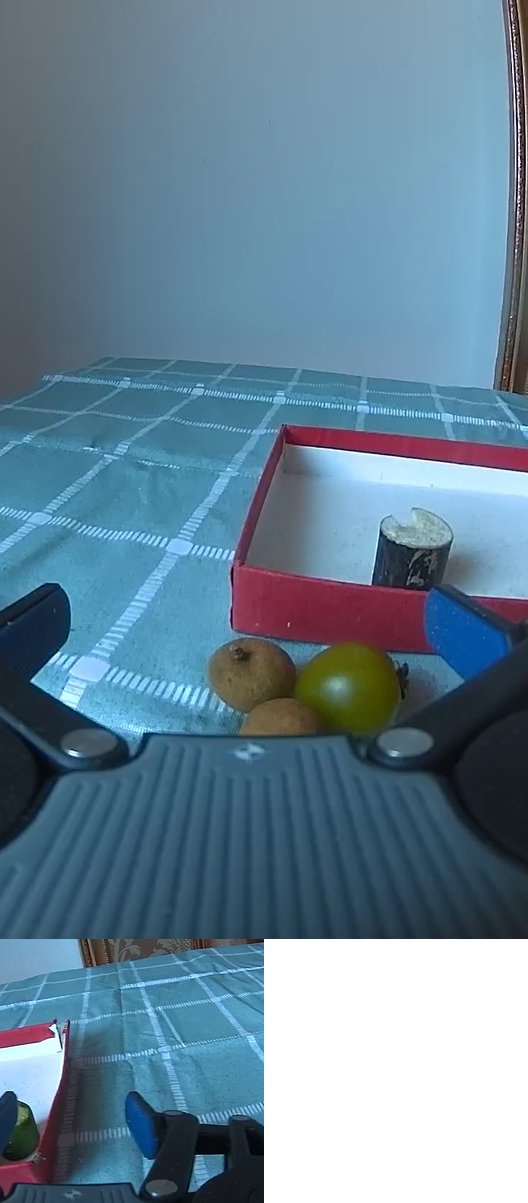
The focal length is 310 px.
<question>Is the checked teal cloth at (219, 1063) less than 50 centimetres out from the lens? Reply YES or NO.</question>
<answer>YES</answer>
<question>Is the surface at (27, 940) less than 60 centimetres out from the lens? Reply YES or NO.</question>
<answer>NO</answer>
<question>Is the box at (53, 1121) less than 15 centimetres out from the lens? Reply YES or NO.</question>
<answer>NO</answer>
